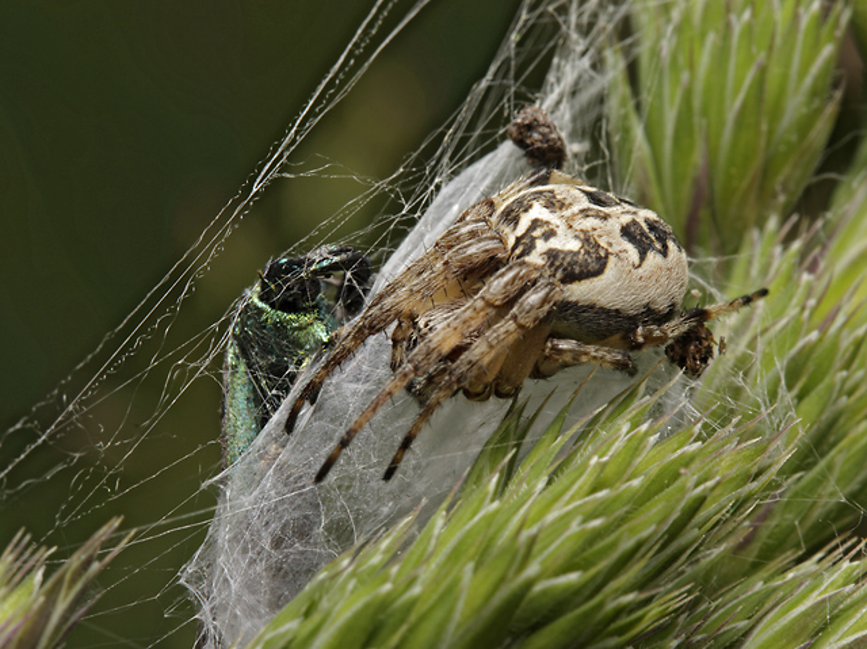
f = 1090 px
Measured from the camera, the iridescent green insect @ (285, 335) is 4.4 cm away.
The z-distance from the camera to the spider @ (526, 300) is 3.9 cm.
